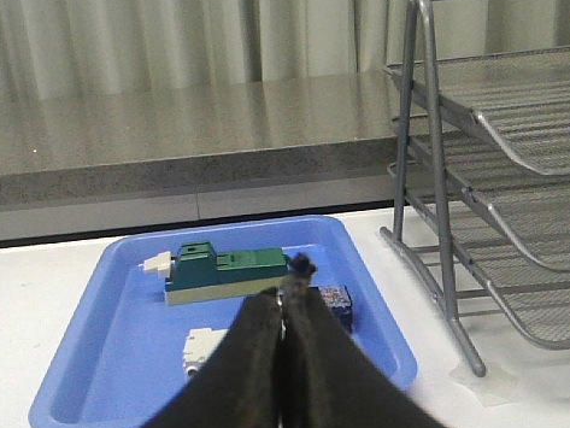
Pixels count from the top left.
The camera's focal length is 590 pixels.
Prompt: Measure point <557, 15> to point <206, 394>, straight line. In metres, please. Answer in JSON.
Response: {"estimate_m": 1.39}

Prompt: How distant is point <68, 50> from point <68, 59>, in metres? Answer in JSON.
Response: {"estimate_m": 0.02}

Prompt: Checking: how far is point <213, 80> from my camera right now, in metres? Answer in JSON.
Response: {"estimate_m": 1.28}

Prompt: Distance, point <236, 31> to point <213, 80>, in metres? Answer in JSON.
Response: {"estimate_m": 0.12}

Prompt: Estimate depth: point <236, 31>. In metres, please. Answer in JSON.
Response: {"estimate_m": 1.21}

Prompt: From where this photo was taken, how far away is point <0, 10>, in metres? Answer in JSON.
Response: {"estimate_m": 1.21}

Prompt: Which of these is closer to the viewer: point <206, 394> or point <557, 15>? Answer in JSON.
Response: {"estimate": "point <206, 394>"}

